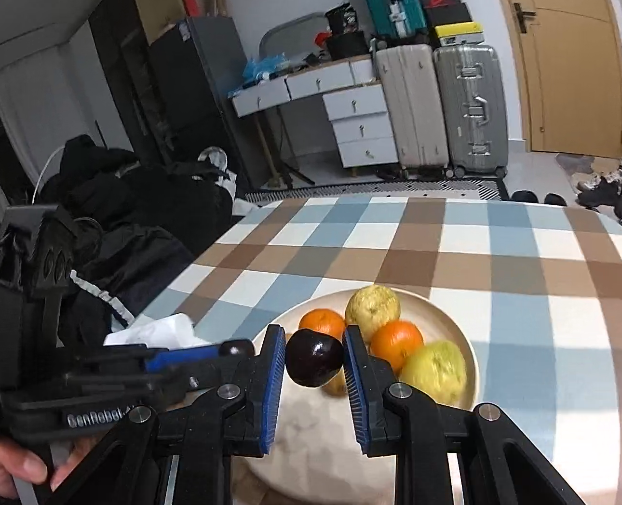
<question>So how far away from us is the surface at (x=520, y=396) in this picture?
a: 8.0 centimetres
b: 16.0 centimetres</question>
<answer>b</answer>
<question>What is the depth value of the surface at (x=395, y=274)?
a: 32.0 centimetres
b: 18.2 centimetres
c: 98.9 centimetres
d: 56.2 centimetres</question>
<answer>a</answer>
<question>Quick one: depth of the surface at (x=234, y=180)?
a: 93.7 centimetres
b: 24.0 centimetres
c: 185.2 centimetres
d: 47.4 centimetres</question>
<answer>a</answer>
<question>Estimate how far from the lens the surface at (x=531, y=205) is.
a: 34.6 centimetres
b: 54.9 centimetres
c: 21.7 centimetres
d: 13.7 centimetres</question>
<answer>a</answer>
<question>Depth check: which is nearer the camera, the surface at (x=197, y=423) or the surface at (x=490, y=139)?
a: the surface at (x=490, y=139)
b: the surface at (x=197, y=423)</question>
<answer>b</answer>
<question>In three-dimensional space, how far apart are the surface at (x=395, y=274) and the surface at (x=197, y=423)?
a: 131.8 centimetres
b: 28.8 centimetres
c: 61.6 centimetres
d: 13.4 centimetres</question>
<answer>b</answer>
